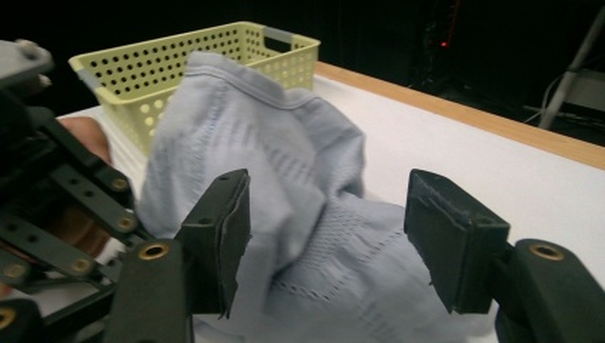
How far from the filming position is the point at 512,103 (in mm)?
1623

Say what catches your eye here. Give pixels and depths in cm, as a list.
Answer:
- cloth [286, 186]: 17.5 cm
- basket [143, 65]: 47.6 cm

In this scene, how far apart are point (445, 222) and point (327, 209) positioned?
0.355 ft

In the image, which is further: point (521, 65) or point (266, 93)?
point (521, 65)

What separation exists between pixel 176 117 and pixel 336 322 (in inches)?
5.70

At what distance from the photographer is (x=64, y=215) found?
0.173 m

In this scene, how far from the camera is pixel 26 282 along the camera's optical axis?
0.135 meters

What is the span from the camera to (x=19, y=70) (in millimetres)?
153

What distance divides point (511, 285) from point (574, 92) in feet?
5.856

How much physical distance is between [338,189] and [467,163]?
224 mm

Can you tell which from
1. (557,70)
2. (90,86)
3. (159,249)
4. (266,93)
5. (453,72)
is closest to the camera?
(159,249)

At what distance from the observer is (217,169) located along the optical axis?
164mm

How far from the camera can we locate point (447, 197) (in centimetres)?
8.1

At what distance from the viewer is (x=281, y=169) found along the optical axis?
0.181 m

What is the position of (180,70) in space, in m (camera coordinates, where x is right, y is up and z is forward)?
(-0.204, 0.169, 0.521)

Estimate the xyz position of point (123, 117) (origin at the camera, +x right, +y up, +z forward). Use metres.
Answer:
(-0.205, 0.061, 0.355)

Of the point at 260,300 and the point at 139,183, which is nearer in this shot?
the point at 260,300

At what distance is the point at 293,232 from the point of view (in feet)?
0.545
